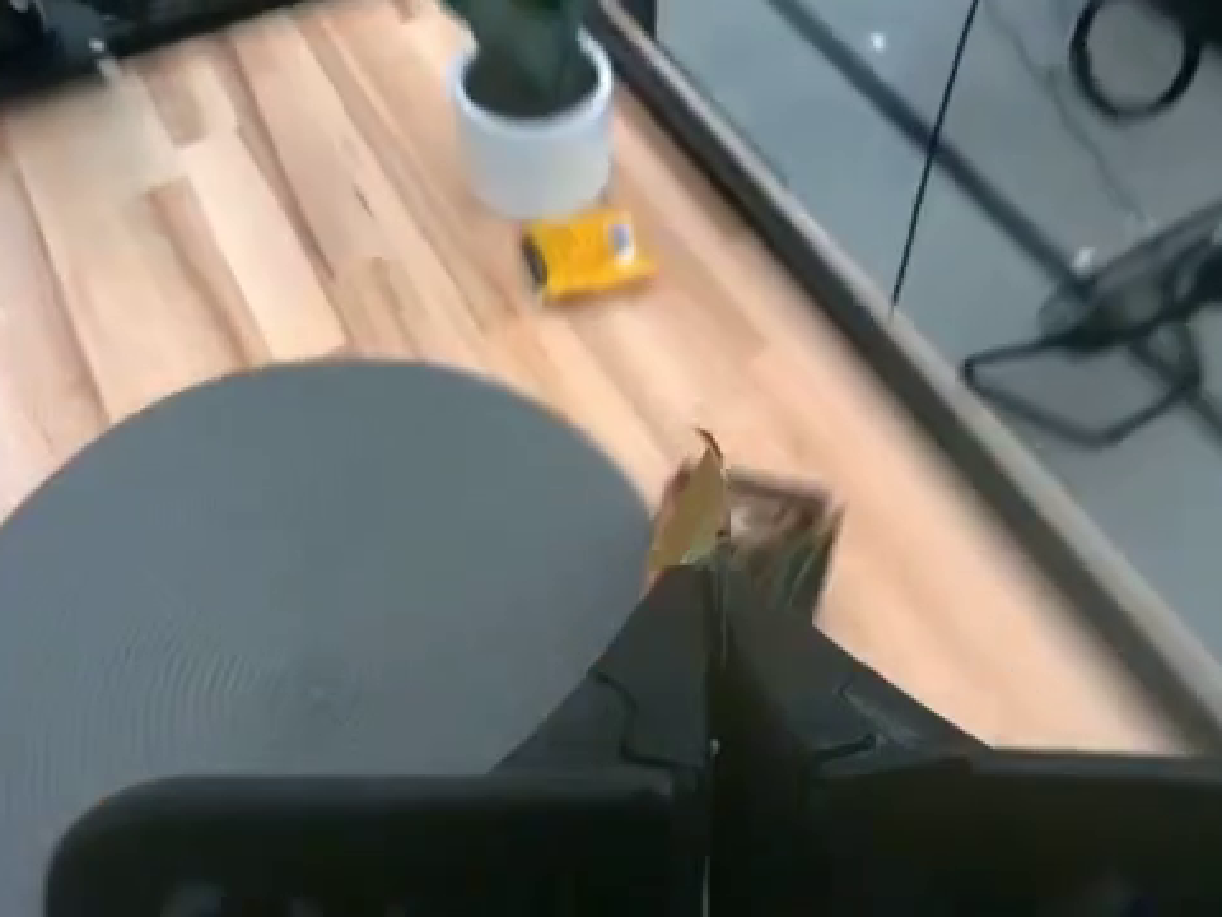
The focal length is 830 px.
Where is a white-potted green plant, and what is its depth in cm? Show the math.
Position in the image: (530, 80)
Endpoints: (457, 111), (610, 102)
Size in pixels = √((610 - 457)² + (111 - 102)²) = 153 px
Real size ≈ 8.7 cm
Depth = focal length × real size / size in pixels = 830 × 8.7 / 153 = 47.2 cm
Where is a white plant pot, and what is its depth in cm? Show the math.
Position in the image: (535, 161)
Endpoints: (459, 138), (608, 122)
Size in pixels = √((608 - 459)² + (138 - 122)²) = 150 px
Real size ≈ 8.9 cm
Depth = focal length × real size / size in pixels = 830 × 8.9 / 150 = 49.2 cm
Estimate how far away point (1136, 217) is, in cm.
166.5
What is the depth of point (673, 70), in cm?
57.5
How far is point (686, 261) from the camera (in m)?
0.51
